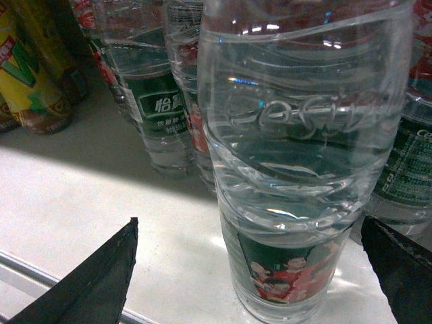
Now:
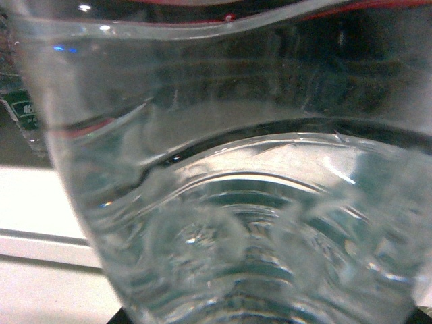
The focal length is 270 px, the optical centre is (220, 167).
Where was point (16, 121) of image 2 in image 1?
[139, 123]
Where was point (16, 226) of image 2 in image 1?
[133, 301]
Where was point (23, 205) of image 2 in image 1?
[139, 255]
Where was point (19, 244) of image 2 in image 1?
out of view
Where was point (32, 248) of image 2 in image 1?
out of view
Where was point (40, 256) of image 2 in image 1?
out of view
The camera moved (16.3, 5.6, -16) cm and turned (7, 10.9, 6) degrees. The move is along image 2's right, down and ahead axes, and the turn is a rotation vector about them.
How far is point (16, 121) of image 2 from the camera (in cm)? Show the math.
Same point in image 1: (139, 123)
Lens distortion: small
Without the rotation = (139, 123) rotated by (-7, -10.9, -6) degrees = (77, 166)
Shift in x = 77 − 16 = 61 px
Pixels from centre = 77 − 220 = -143 px
Depth = (focal length × move right − pixels from centre × move ahead) / shift = (270 × 16.3 − (-143) × (-16)) / 61 = (4401 − 2288) / 61 = 2113 / 61 = 34.6 cm
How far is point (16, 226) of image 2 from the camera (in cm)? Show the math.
Same point in image 1: (133, 301)
Lens distortion: small
Without the rotation = (133, 301) rotated by (-7, -10.9, -6) degrees = (82, 372)
Shift in y = 372 − 226 = 146 px
Pixels from centre = 372 − 167 = 205 px
Depth = (focal length × move down − pixels from centre × move ahead) / shift = (270 × 5.6 − 205 × (-16)) / 146 = (1512 − (-3280)) / 146 = 4792 / 146 = 32.8 cm
